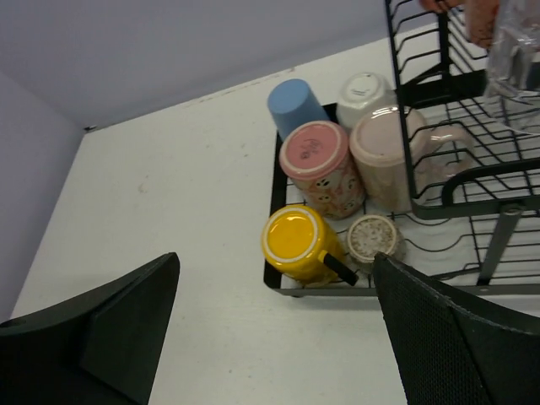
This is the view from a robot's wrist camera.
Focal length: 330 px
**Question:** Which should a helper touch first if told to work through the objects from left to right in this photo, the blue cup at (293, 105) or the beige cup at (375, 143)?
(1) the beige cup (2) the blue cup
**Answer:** 2

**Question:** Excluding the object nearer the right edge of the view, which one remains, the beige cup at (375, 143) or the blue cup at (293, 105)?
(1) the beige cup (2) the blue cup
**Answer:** 2

